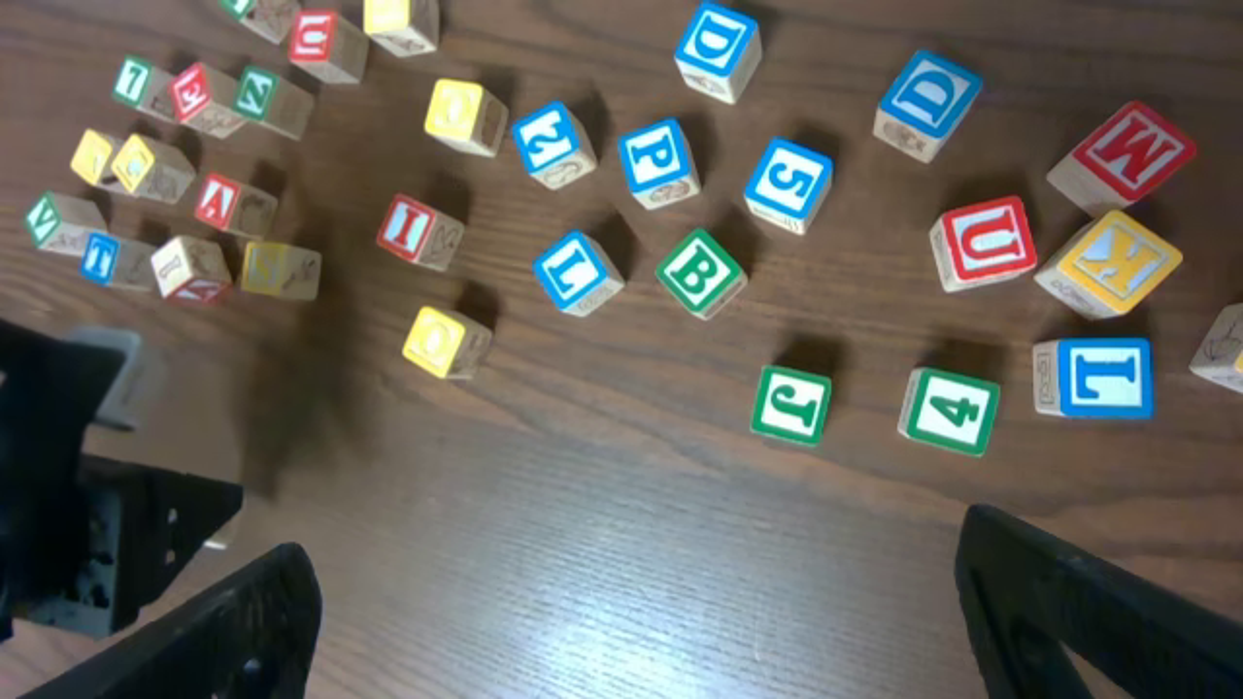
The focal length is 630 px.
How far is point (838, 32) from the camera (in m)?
0.306
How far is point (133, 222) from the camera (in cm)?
44.8
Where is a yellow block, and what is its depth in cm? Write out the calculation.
Location: (1119, 261)
Edge pixels: (1093, 297), (1145, 229)
Span in pixels = √((1145 - 1093)² + (297 - 229)²) = 86 px
True span ≈ 3.1 cm
Depth = focal length × true span / span in pixels = 630 × 3.1 / 86 = 22.7 cm
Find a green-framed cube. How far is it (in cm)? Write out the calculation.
Location: (797, 391)
Edge pixels: (756, 397), (826, 413)
Span in pixels = √((826 - 756)² + (413 - 397)²) = 72 px
True span ≈ 3.0 cm
Depth = focal length × true span / span in pixels = 630 × 3.0 / 72 = 26.2 cm
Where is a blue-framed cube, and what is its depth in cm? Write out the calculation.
Location: (929, 98)
Edge pixels: (893, 85), (957, 125)
Span in pixels = √((957 - 893)² + (125 - 85)²) = 75 px
True span ≈ 3.1 cm
Depth = focal length × true span / span in pixels = 630 × 3.1 / 75 = 26.0 cm
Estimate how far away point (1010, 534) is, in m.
0.081
